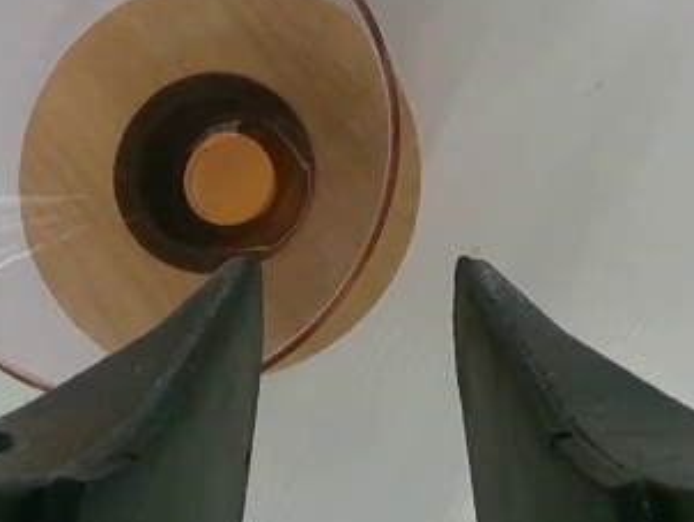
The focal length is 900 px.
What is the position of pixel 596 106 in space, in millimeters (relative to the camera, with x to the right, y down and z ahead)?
(110, -68, 391)

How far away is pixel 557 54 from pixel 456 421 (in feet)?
0.549

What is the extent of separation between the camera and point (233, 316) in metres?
0.122

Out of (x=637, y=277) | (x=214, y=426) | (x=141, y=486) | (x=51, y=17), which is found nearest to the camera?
(x=141, y=486)

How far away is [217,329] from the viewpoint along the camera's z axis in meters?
0.112

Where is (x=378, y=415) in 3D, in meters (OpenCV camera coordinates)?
(0.014, 0.066, 0.396)

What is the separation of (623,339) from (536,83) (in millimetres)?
117

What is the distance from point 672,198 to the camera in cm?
38.6

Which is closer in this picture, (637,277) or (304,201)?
(304,201)

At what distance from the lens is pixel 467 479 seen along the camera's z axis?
391 millimetres

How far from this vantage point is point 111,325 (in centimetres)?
26.5

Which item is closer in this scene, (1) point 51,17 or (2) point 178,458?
(2) point 178,458

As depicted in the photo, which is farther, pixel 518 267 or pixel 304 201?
pixel 518 267

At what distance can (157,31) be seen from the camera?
0.265 meters

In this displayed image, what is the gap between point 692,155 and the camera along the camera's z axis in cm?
38.6

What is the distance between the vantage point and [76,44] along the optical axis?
265 millimetres

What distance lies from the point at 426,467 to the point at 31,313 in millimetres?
201

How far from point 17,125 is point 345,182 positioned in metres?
0.097

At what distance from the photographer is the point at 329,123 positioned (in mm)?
259

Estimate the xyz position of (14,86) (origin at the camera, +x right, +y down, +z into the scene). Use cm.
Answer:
(-9.2, -4.8, 24.6)

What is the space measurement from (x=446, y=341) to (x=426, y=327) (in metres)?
0.011

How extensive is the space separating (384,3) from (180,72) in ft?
0.539

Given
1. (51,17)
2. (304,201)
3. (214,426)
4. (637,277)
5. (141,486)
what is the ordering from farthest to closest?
1. (637,277)
2. (304,201)
3. (51,17)
4. (214,426)
5. (141,486)
